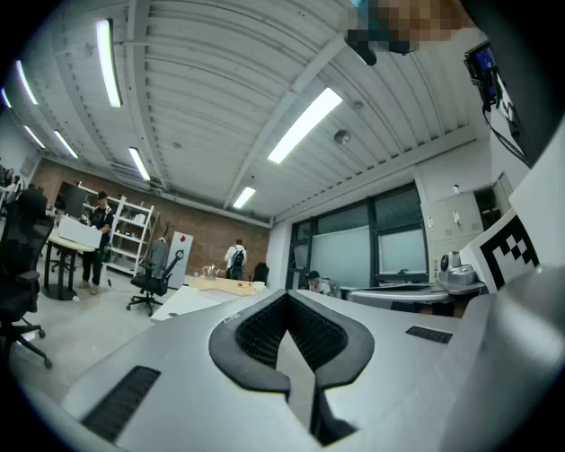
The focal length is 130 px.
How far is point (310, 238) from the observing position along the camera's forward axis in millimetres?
3613

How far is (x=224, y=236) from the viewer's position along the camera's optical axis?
4333 millimetres

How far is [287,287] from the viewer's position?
400.5 centimetres

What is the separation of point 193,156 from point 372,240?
3774 mm

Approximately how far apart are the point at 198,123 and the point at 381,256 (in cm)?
366.4

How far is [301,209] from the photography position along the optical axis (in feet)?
12.13

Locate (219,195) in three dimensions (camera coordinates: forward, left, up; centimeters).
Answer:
(378.9, 187.9, 92.4)

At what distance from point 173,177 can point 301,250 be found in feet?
13.93

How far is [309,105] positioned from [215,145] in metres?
1.74

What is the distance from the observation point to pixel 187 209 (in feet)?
12.59

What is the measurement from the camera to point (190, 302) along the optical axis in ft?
2.43

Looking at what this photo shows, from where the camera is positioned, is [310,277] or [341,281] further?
[341,281]

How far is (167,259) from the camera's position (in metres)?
2.87

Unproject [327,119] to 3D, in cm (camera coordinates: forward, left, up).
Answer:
(141.0, -57.0, 135.4)

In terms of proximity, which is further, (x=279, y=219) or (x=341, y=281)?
(x=279, y=219)

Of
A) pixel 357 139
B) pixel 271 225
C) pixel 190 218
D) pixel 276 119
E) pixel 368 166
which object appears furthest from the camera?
pixel 271 225

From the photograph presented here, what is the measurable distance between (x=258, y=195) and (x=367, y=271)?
10.235 ft

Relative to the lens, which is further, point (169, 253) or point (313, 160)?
point (169, 253)

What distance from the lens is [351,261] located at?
8.228 feet

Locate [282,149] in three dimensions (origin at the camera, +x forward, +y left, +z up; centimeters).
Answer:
(162.3, 0.1, 100.2)

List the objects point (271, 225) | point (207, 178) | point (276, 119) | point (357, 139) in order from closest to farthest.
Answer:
point (276, 119) < point (357, 139) < point (207, 178) < point (271, 225)

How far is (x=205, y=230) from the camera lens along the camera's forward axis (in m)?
4.05

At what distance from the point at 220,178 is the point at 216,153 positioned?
0.81 m
